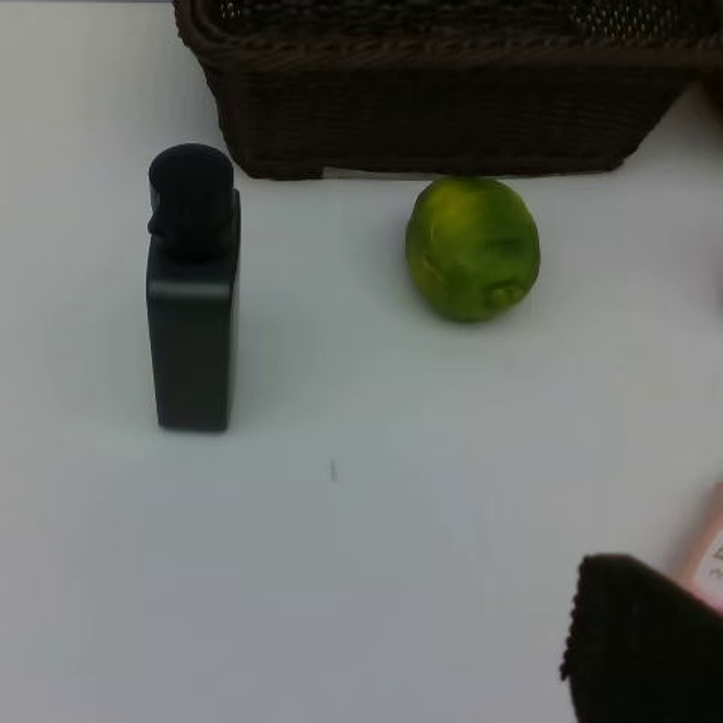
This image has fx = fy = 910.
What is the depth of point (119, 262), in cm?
50.0
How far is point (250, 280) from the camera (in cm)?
49.6
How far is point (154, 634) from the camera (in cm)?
37.4
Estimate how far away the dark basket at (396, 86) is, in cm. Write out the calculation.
True size ≈ 24.5 cm
Edges: (211, 89), (683, 89)
Size in pixels = 683 - 211 = 472 px
Distance = focal length · true size / size in pixels = 910 · 24.5 / 472 = 47.2 cm
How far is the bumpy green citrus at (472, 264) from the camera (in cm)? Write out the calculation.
True size ≈ 7.1 cm
Edges: (472, 178), (472, 320)
Size in pixels = 320 - 178 = 142 px
Distance = focal length · true size / size in pixels = 910 · 7.1 / 142 = 45.5 cm
